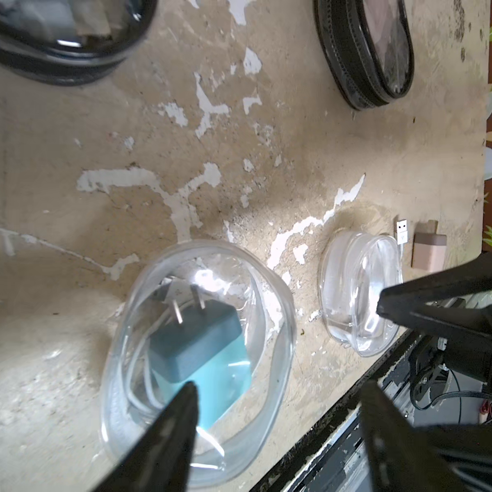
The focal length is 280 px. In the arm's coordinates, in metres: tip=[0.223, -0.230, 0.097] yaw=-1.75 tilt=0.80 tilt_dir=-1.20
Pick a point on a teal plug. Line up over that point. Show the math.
Teal plug: pixel (195, 341)
Going straight down, the gripper lands at: (214, 350)
Offset right in the picture ~ -0.009 m
Offset up in the picture ~ 0.006 m
Picture right, in the arm's axes = (cos(yaw), sin(yaw)) = (cos(-1.75), sin(-1.75)) = (-0.178, -0.984)
Picture up, in the arm's axes = (-sin(yaw), cos(yaw)) = (0.984, -0.178)
Move = offset right * picture right + offset up * picture up = -0.009 * (-0.178, -0.984) + 0.006 * (0.984, -0.178) = (0.008, 0.008) m
Target = tip + move = (0.223, -0.230) + (0.008, 0.008) = (0.231, -0.222) m
Length of the move = sqrt(0.008**2 + 0.008**2) = 0.011 m
Lined up to begin with (within 0.02 m)? 0.011 < 0.02, so yes
